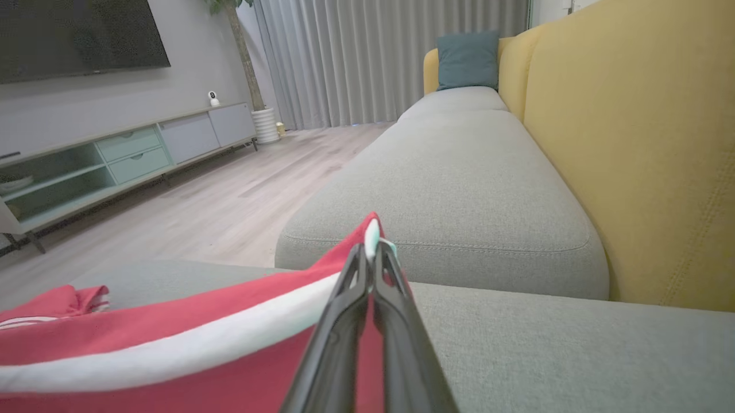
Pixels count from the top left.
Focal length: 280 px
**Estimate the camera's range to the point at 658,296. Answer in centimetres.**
33.4 cm

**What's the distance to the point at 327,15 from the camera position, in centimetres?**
311.0 cm

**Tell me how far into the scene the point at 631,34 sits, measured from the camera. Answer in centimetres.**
38.9 cm

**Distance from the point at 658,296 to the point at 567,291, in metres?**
0.099 m

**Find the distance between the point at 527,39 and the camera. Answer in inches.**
49.3 in

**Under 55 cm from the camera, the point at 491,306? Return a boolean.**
True

